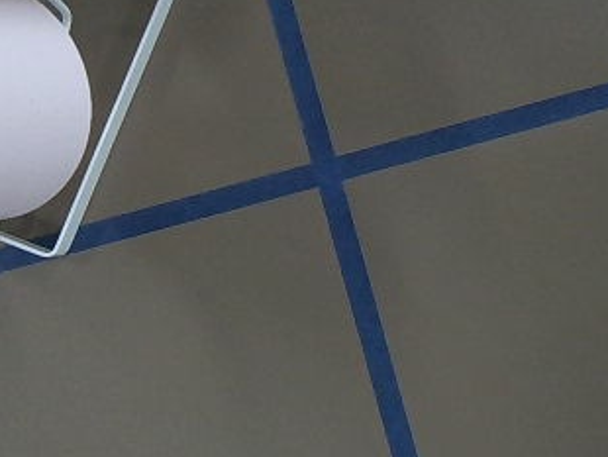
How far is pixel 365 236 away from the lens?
1.192 feet

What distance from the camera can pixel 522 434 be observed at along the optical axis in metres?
0.359

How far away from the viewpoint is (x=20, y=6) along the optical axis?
0.265 metres

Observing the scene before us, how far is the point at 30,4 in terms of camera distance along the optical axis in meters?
0.270

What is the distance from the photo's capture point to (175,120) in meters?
0.368

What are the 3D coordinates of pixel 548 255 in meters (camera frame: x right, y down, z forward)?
(0.097, 0.011, 0.359)

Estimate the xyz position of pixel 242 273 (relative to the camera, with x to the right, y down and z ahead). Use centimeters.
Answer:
(-2.5, 1.8, 36.6)

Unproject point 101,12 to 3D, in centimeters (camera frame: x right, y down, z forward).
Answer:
(-8.1, -8.7, 36.9)

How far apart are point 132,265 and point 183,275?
2.1 cm

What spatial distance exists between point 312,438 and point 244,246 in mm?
81

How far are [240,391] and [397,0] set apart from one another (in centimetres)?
16.8

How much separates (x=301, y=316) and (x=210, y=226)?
0.051 meters

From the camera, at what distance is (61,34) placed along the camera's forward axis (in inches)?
10.80

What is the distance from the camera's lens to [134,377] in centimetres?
36.8

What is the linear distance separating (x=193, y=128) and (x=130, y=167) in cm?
3.0

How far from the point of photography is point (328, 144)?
36.4cm

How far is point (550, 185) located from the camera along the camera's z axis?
0.359m

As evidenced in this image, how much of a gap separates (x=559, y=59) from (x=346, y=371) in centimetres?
15.1
